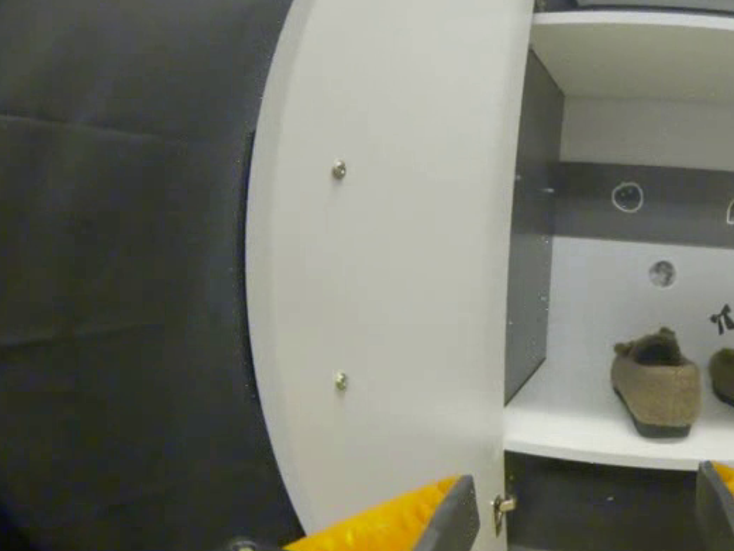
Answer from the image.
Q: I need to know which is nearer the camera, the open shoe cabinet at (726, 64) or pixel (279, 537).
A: open shoe cabinet at (726, 64)
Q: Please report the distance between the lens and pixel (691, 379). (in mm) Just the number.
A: 329
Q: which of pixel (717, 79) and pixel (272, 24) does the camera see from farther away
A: pixel (272, 24)
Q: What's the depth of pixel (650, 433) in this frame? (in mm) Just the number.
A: 352
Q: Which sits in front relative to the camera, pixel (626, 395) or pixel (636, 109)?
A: pixel (626, 395)
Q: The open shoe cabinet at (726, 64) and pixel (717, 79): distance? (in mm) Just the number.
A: 49
